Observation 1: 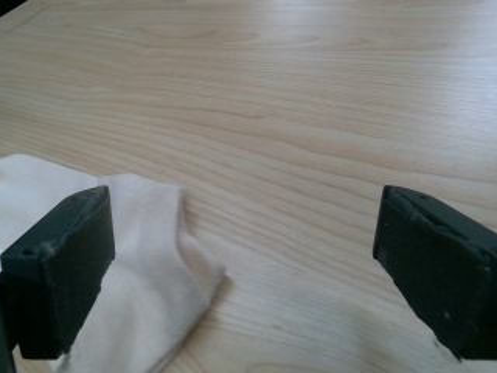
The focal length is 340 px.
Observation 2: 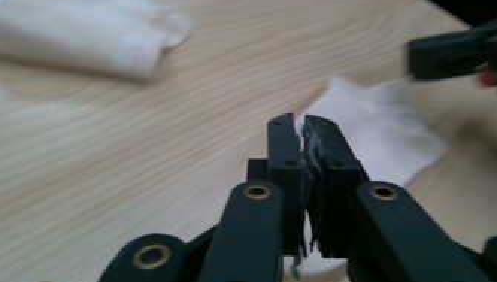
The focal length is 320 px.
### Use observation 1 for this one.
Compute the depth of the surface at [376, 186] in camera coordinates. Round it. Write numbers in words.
sixteen centimetres

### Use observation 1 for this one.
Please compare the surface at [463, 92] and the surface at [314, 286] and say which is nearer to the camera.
the surface at [314, 286]

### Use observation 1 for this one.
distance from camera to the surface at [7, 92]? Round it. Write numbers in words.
thirty centimetres

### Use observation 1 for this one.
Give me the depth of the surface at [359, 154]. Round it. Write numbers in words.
eighteen centimetres

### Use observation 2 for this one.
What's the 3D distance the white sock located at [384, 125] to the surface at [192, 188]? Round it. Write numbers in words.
fifteen centimetres

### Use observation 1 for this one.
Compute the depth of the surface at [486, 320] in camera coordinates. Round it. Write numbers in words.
seven centimetres

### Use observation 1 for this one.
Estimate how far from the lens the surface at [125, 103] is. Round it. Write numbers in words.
twenty-five centimetres

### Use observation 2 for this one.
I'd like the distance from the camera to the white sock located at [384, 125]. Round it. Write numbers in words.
twenty-four centimetres

